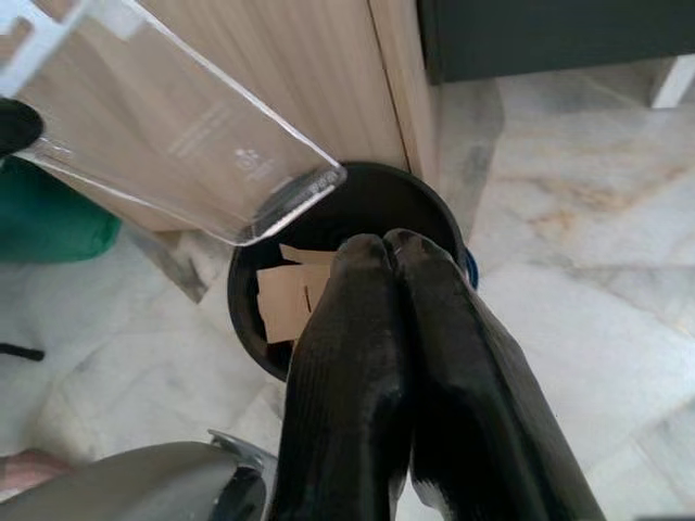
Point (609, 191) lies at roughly seventy-six centimetres from the camera.
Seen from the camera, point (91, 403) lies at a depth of ninety-two centimetres.
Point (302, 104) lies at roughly fifty-two centimetres from the camera.
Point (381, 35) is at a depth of forty-two centimetres.
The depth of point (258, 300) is sixty centimetres.
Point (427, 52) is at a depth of sixty-one centimetres.
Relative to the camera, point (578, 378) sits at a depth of sixty-seven centimetres.
